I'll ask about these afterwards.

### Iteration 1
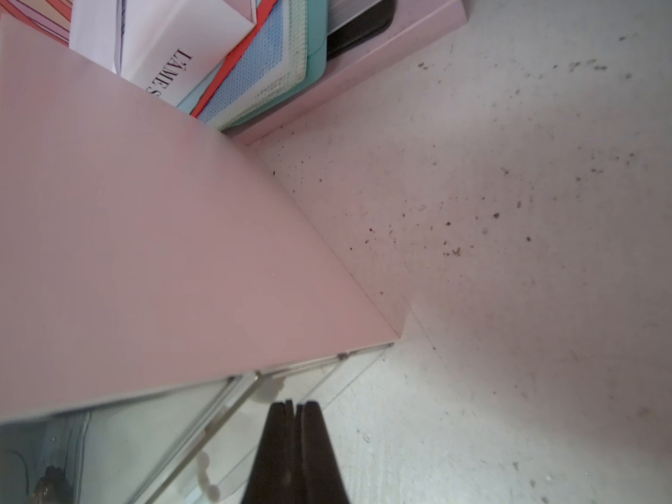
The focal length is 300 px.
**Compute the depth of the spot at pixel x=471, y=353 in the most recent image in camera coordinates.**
13.8 cm


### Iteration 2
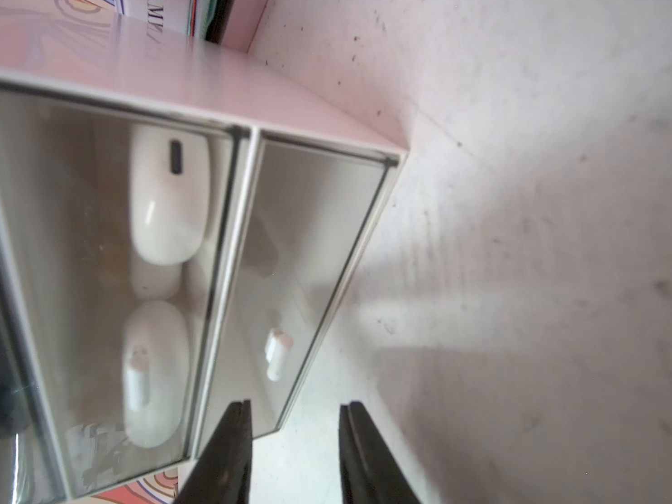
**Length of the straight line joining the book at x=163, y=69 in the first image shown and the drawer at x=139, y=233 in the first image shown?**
18.0 cm

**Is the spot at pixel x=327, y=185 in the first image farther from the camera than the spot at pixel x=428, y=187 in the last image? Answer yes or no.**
yes

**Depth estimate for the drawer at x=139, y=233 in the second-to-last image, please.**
8.3 cm

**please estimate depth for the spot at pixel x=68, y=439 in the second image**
9.7 cm

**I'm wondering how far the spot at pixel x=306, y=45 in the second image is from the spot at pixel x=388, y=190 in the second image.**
8.8 cm

